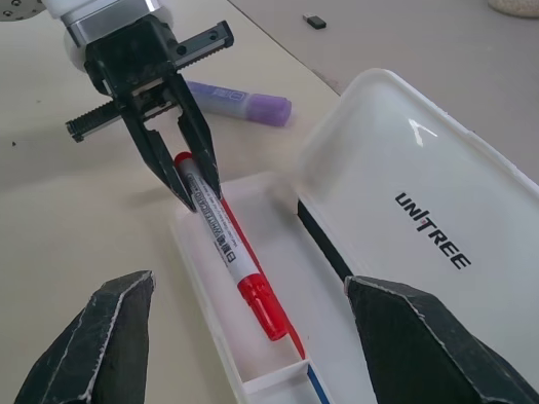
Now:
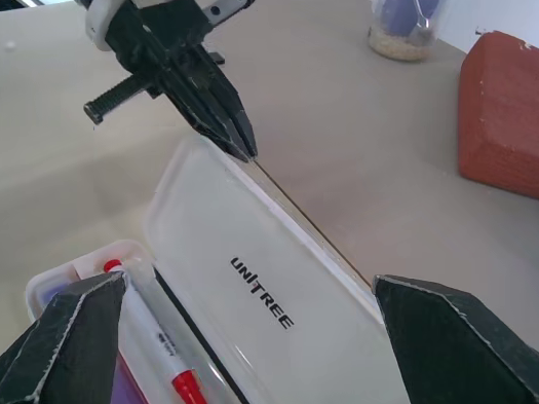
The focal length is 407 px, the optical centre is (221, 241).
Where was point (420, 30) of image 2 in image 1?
out of view
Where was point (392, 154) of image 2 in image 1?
[529, 115]
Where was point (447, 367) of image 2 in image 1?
on the gripper
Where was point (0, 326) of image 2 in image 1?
[117, 274]
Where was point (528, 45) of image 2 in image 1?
out of view
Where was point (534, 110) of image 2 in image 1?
out of view
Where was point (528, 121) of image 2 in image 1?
out of view
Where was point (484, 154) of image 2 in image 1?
out of view
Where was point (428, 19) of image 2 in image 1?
out of view
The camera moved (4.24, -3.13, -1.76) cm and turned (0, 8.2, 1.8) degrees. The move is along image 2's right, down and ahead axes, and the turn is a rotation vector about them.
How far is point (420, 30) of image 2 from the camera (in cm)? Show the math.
In image 1: out of view, so can't triangulate
Depth: about 50.4 cm
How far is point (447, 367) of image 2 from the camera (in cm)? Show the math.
In image 1: it moves with the camera, so can't triangulate
Depth: about 7.2 cm
